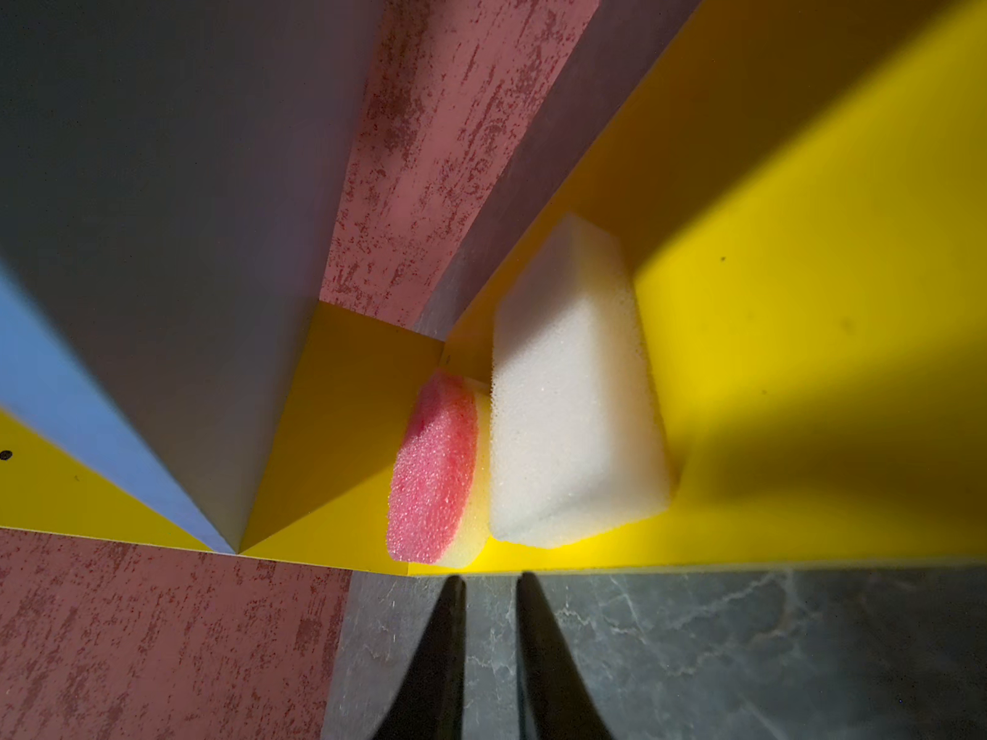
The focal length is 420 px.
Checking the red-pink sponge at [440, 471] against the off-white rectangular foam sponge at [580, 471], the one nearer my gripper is the off-white rectangular foam sponge.
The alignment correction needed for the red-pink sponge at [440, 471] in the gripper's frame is 1.8 cm left and 4.9 cm down.
